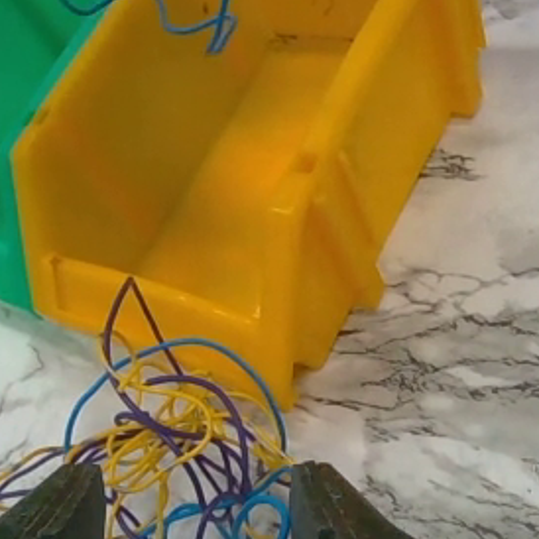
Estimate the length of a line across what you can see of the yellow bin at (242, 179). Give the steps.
True size ~ 13.0 cm
Edges: (95, 30), (409, 190)
Size in pixels = sqrt((409 - 95)**2 + (190 - 30)**2) = 352 px
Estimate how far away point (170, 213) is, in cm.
33.5
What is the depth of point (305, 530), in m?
0.133
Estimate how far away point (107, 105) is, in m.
0.291
